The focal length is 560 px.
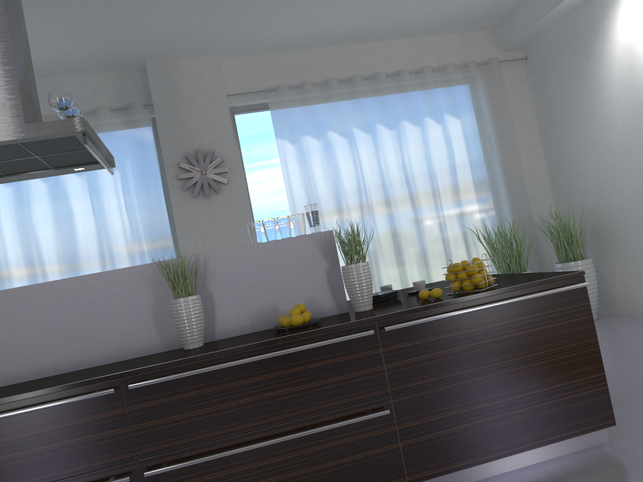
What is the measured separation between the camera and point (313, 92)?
6076mm

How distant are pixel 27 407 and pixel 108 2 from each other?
3.44 metres

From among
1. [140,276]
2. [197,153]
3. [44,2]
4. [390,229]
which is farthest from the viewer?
[390,229]

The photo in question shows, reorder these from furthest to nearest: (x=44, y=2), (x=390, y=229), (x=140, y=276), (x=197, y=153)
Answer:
(x=390, y=229)
(x=197, y=153)
(x=44, y=2)
(x=140, y=276)

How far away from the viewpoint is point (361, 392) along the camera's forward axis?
8.09ft

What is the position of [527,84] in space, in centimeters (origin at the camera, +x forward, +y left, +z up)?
(671, -248, 189)

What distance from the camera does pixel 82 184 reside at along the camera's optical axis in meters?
5.51

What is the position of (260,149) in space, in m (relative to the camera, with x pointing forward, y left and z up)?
(6.13, 0.67, 1.01)

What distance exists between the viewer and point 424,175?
20.5 ft

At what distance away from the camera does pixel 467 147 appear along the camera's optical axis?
6370mm

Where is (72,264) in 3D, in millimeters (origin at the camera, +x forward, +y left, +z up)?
(5470, 2446, -231)

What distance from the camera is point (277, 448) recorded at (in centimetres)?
237

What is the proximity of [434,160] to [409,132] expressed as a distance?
43cm

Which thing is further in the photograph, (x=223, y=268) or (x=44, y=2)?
(x=44, y=2)

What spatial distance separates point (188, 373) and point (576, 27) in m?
5.46

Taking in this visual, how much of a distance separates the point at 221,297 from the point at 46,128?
1.22 metres

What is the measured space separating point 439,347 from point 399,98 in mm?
4332

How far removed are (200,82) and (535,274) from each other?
4101 millimetres

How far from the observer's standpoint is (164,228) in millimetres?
5653

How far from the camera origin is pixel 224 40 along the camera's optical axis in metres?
5.54

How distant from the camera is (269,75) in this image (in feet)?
20.0

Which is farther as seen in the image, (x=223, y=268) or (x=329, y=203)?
(x=329, y=203)
